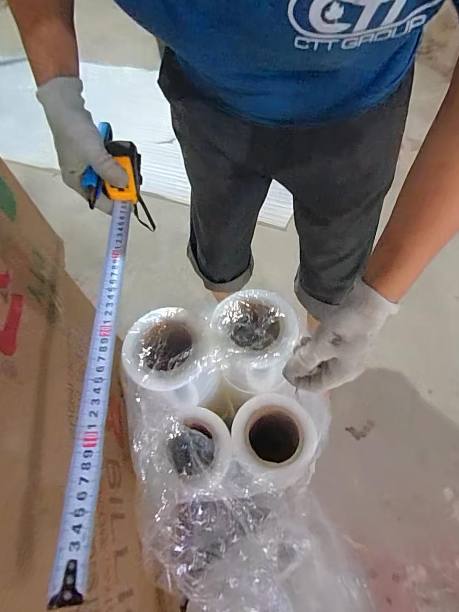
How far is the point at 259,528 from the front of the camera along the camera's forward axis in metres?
0.43

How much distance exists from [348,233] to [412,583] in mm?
760

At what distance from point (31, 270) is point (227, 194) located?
36.3cm

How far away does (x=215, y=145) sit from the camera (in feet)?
1.78

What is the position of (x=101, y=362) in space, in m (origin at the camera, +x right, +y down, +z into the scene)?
(-0.118, 0.051, 0.305)

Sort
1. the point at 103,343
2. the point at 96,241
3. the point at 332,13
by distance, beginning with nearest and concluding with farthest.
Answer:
1. the point at 332,13
2. the point at 103,343
3. the point at 96,241

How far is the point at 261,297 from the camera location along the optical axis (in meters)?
0.50

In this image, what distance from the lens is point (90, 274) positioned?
1.18 meters

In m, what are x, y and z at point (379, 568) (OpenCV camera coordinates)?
(0.328, 0.573, 0.749)

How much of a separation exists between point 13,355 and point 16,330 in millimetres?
29

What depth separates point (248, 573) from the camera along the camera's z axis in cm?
39.0

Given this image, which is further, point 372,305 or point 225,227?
point 225,227

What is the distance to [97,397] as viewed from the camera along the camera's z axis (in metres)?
0.29

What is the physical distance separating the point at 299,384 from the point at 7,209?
15.09 inches

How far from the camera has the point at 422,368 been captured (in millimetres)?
971

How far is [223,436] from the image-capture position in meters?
0.51

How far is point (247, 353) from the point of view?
1.505 ft

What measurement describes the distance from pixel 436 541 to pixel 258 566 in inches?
23.86

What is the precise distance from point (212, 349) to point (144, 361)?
0.10 meters

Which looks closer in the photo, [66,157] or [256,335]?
[66,157]

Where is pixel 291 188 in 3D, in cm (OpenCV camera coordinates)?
(10.7, -20.1, 56.8)

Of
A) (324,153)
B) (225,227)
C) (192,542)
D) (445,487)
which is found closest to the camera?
(192,542)
